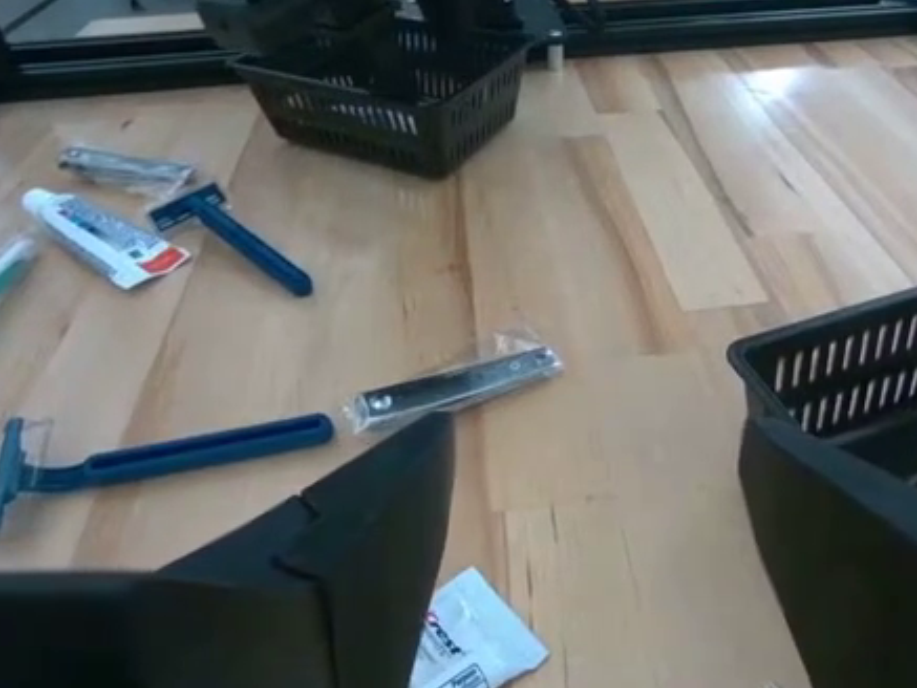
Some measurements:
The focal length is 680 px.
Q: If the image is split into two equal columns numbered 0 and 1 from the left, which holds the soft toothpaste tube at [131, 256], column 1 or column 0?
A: Column 0
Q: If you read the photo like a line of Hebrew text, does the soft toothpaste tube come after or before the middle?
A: After
